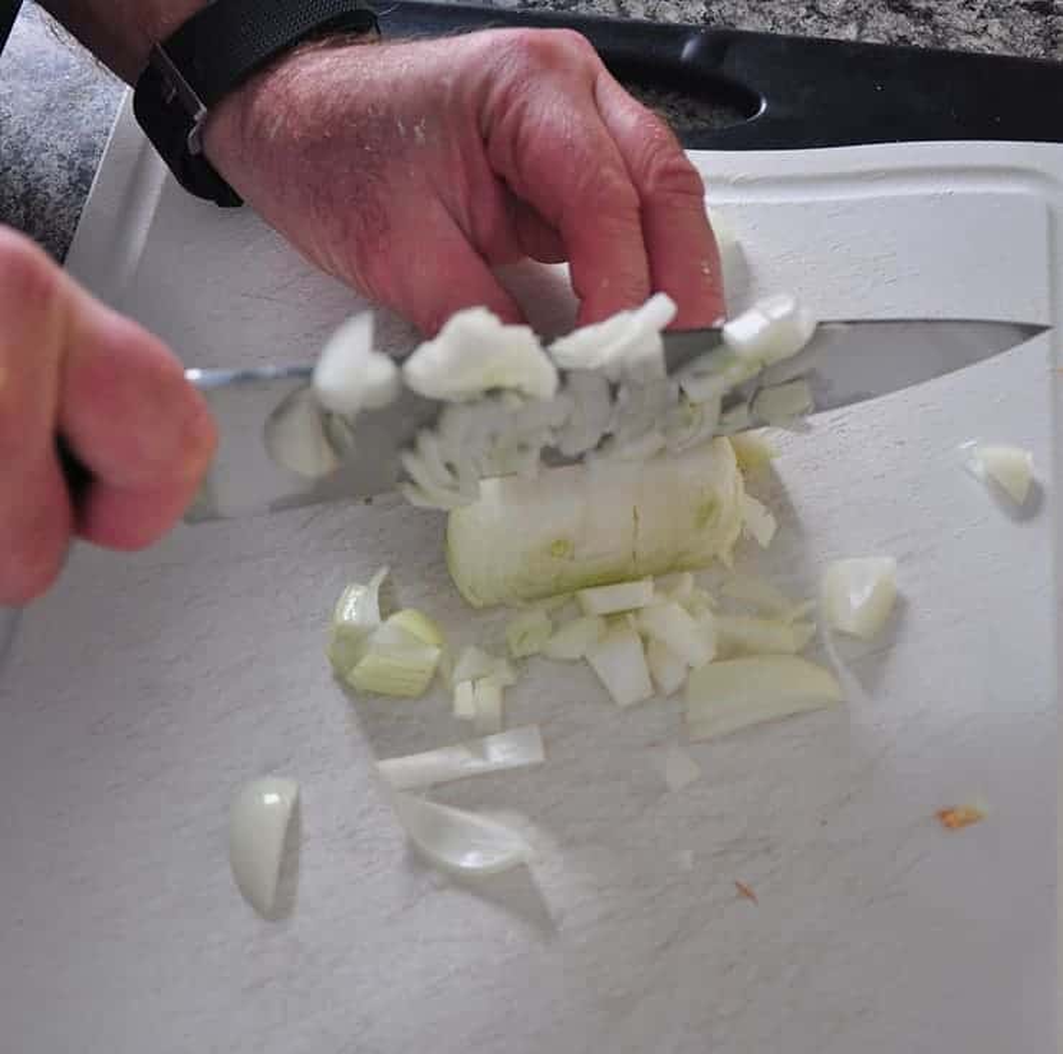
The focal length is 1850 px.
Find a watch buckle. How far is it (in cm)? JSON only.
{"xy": [181, 96], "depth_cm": 46.2}
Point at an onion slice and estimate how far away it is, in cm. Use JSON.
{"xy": [466, 758], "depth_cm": 40.6}
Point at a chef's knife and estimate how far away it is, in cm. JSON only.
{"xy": [398, 424], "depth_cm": 37.1}
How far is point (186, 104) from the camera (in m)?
0.462
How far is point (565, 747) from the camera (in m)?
0.409
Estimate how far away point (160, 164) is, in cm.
49.0
